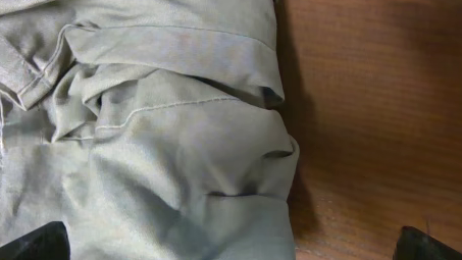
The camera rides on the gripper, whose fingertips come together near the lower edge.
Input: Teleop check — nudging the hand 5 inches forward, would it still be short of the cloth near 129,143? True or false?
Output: false
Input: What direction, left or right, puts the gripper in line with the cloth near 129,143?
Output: left
